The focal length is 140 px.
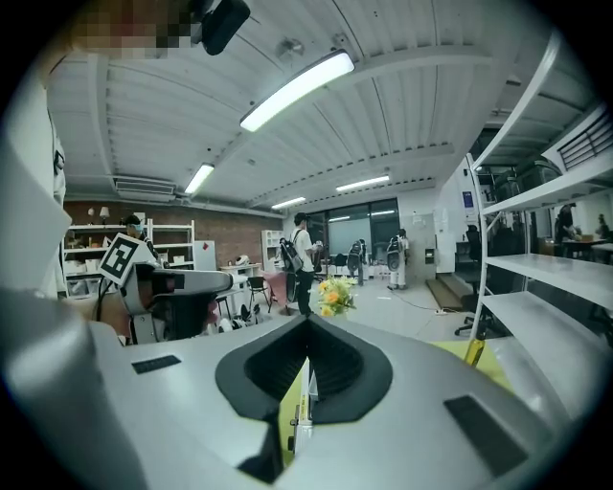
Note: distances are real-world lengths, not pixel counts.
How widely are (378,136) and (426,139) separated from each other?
0.907 meters

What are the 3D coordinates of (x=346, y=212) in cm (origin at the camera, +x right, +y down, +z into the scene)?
(133.5, -112.6, 495.7)

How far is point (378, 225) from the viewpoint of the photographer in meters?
4.371

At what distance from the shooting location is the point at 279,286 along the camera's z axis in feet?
7.514

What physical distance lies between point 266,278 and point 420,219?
3.939m

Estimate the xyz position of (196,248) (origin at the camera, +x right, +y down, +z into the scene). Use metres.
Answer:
(-2.702, 0.083, 3.029)

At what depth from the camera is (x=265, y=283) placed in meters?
2.984

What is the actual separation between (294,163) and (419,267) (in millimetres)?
3904

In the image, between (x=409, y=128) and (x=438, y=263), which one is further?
(x=438, y=263)

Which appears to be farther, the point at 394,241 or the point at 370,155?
the point at 394,241

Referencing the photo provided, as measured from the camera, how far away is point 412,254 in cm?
333.4

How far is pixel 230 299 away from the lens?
2562 millimetres

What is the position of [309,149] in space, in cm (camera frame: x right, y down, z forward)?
(2.8, -166.4, 227.5)

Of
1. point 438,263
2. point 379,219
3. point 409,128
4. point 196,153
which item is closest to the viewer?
point 409,128

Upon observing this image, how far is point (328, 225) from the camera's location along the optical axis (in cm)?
532.6

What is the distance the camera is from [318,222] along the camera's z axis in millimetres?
5393

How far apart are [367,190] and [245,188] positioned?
11.998 ft

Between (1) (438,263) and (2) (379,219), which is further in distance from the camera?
(2) (379,219)

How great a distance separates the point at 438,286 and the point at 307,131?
3.886 meters

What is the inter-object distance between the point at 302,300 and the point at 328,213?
393.2 centimetres

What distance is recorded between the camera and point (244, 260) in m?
4.320

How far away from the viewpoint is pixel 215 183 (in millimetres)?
3032

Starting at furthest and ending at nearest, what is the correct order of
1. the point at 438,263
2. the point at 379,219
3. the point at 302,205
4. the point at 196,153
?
the point at 302,205 > the point at 379,219 > the point at 438,263 > the point at 196,153
